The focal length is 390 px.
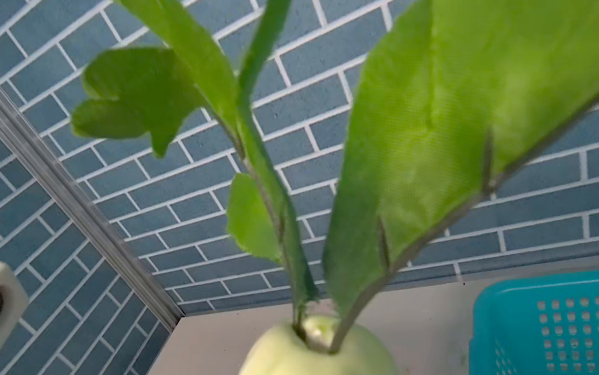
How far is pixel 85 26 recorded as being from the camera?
1.702ft

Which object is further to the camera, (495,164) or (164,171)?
(164,171)

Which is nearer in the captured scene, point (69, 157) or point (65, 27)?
point (65, 27)

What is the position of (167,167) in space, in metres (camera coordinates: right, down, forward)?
(-0.199, -0.024, 0.600)

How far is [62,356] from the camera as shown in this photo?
1.936 ft

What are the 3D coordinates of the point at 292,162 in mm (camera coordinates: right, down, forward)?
(-9, -27, 531)

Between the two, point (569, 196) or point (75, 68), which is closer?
point (569, 196)

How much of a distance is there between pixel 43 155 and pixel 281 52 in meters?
0.440

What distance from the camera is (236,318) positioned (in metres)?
0.665

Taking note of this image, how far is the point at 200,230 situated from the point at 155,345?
0.900 feet

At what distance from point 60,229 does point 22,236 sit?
2.33 inches

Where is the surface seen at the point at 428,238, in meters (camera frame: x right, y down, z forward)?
(0.025, 0.010, 0.075)

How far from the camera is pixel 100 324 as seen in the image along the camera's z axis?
2.162 ft

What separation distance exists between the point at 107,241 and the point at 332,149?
17.92 inches

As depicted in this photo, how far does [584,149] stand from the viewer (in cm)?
42.5

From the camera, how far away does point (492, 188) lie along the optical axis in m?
0.068

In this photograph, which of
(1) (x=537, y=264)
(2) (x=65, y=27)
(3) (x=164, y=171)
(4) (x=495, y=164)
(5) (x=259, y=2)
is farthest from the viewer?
(3) (x=164, y=171)

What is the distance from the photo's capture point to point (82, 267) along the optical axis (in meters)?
0.662

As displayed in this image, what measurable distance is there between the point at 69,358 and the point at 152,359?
6.57 inches

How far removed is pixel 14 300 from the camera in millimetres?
163

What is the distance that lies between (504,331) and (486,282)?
0.494ft

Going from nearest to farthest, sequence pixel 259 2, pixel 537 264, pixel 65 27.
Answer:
pixel 259 2
pixel 537 264
pixel 65 27

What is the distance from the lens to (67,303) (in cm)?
62.2
